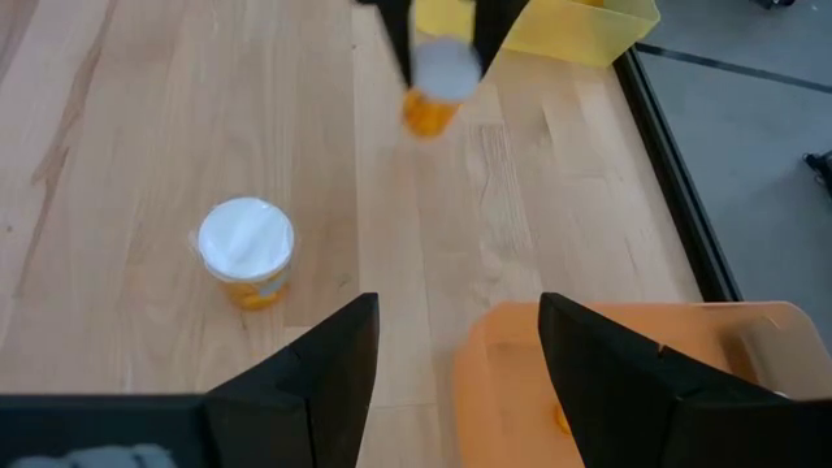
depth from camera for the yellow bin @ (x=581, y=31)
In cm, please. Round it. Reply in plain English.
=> The depth is 42 cm.
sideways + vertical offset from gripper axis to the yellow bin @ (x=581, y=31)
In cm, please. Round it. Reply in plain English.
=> You'd move 16 cm right and 10 cm up.
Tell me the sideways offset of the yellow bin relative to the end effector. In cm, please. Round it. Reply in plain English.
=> Should be 16 cm right.
